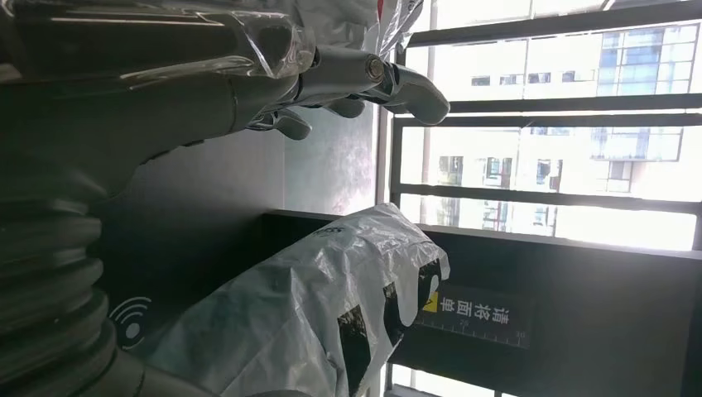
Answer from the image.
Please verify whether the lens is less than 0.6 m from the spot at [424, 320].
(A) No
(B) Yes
B
